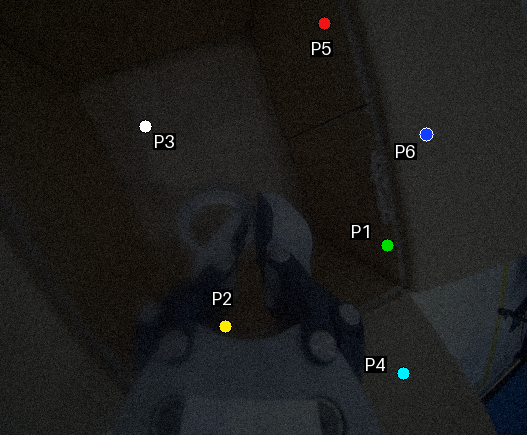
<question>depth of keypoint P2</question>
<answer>approx. 18.6 centimetres</answer>
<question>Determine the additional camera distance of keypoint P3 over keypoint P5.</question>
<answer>approx. 10.9 centimetres</answer>
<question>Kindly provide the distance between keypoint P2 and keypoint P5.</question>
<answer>approx. 25.8 centimetres</answer>
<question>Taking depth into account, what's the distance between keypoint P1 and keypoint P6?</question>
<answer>approx. 8.6 centimetres</answer>
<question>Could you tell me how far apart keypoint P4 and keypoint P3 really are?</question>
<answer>approx. 34.0 centimetres</answer>
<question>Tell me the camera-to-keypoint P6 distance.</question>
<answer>approx. 11.8 centimetres</answer>
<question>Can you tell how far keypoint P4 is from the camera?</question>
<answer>approx. 12.6 centimetres</answer>
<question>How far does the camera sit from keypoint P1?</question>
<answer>approx. 15.4 centimetres</answer>
